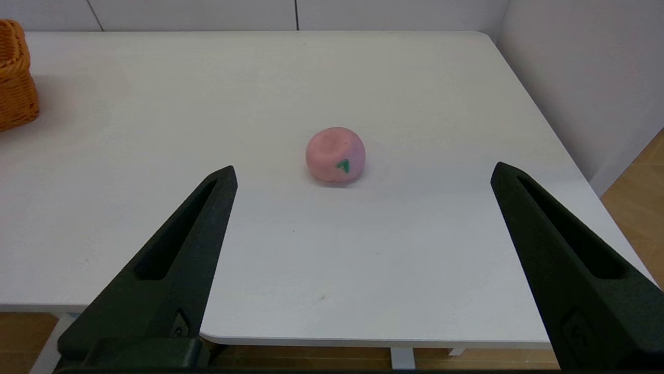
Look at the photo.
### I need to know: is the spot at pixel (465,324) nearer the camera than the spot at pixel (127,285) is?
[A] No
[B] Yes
A

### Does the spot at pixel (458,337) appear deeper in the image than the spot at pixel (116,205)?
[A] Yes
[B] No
B

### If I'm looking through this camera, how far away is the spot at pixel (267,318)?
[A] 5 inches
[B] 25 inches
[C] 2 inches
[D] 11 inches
D

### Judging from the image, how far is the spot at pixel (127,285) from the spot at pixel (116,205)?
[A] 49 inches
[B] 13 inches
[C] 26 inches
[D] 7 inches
B

